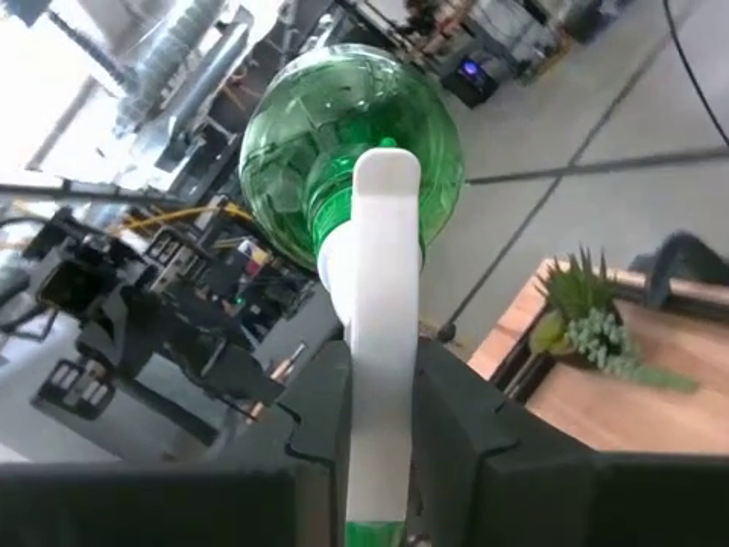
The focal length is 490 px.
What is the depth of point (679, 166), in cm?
206.3
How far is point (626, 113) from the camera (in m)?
2.704
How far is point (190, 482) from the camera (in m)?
0.034
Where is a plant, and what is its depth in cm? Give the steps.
Location: (574, 287)
Edge pixels: (568, 263), (585, 317)
Apparent size = √((585 − 568)² + (317 − 263)²) = 57 px
Actual size ≈ 6.5 cm
Depth = focal length × actual size ÷ apparent size = 490 × 6.5 ÷ 57 = 55.9 cm
